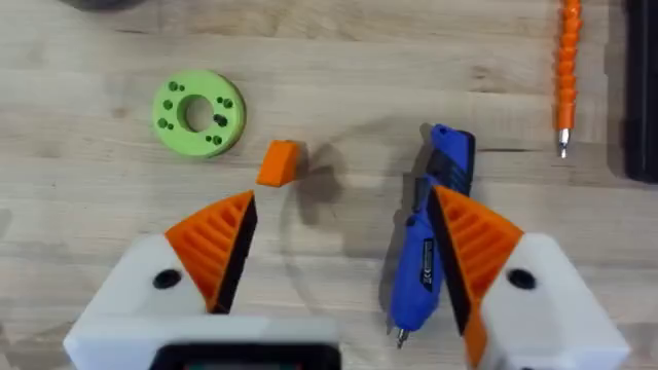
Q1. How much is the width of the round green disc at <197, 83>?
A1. 90 mm.

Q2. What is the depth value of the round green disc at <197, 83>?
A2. 374 mm.

